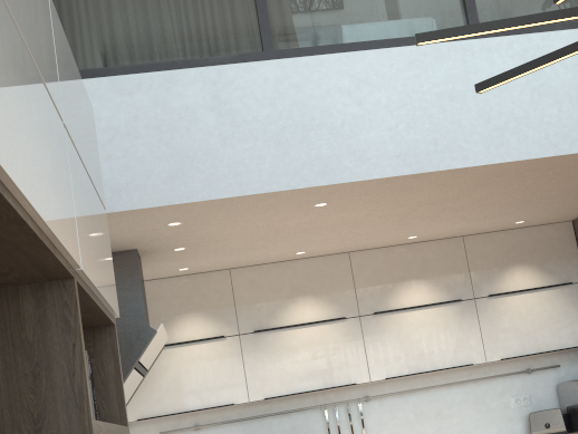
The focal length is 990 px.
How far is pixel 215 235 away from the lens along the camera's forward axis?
19.3 feet

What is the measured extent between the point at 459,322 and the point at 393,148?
2.34 metres

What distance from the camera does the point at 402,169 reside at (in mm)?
5120

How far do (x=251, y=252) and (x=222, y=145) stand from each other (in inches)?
63.7

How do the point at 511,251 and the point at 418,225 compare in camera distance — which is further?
the point at 511,251

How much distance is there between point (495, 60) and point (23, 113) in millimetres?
3745

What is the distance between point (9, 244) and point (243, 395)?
16.1 ft

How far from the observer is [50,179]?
223 cm

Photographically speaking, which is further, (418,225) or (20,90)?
(418,225)

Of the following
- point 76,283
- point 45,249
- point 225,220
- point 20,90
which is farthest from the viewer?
point 225,220

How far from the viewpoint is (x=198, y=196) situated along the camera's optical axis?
5.01 meters

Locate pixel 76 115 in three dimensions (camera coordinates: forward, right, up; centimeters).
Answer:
(303, -63, 30)

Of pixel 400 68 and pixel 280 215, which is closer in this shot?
pixel 400 68

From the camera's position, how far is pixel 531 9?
17.8 ft

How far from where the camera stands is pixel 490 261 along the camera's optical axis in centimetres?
719

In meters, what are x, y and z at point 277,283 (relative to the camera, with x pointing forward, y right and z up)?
(7.05, -0.08, -0.48)

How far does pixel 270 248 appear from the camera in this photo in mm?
6531

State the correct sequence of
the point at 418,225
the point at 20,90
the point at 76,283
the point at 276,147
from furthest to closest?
the point at 418,225
the point at 276,147
the point at 76,283
the point at 20,90

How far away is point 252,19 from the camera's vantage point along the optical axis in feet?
17.4

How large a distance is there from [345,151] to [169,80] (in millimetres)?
963

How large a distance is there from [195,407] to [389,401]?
1437mm

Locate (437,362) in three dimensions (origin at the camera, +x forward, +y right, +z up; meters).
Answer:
(7.00, 1.06, -1.04)

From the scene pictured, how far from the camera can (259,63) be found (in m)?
5.20
